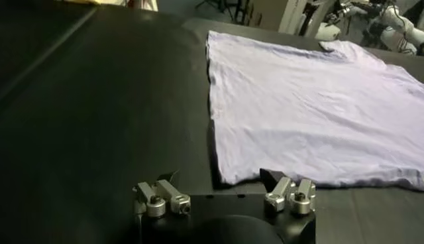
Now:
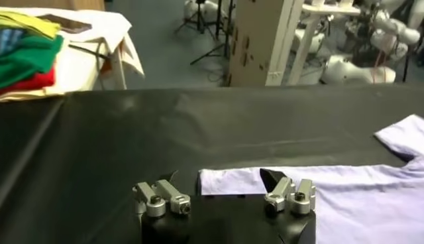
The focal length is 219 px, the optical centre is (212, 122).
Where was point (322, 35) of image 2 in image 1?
[338, 30]
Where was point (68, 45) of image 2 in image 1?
out of view
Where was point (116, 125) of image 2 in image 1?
[135, 26]
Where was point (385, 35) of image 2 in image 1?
[395, 33]
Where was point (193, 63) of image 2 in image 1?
hidden
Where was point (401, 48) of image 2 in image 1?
[409, 49]
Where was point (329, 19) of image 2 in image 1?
[345, 12]
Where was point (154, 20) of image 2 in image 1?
out of view
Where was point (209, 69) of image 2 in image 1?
hidden
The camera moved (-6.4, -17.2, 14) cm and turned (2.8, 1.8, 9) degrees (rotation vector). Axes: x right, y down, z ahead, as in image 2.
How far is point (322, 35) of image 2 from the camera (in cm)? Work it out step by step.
Same point in image 1: (338, 30)
Lens distortion: small
With the camera's turn undone = (338, 30) rotated by (-2.8, -1.8, -9) degrees = (312, 26)
Parallax in x = 312 - 322 = -10 px
Pixels from centre = 312 - 212 = 100 px
Depth = (focal length × move right - pixels from centre × move ahead) / parallax = (219 × (-6.4) - 100 × 14) / (-10) = (-1401.6 - 1400) / (-10) = -2801.6 / (-10) = 280.2 cm
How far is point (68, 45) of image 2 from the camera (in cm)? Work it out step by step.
Same point in image 1: out of view, so can't triangulate
Estimated depth ≈ 58.7 cm
